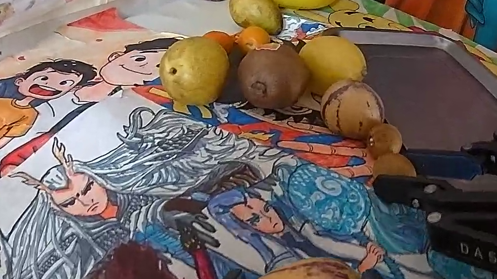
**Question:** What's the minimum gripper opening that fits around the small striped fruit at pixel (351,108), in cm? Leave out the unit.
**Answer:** 4.5

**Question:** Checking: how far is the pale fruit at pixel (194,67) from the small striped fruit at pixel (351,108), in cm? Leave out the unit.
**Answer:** 11.9

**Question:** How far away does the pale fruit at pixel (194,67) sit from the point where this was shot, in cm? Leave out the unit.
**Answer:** 24.8

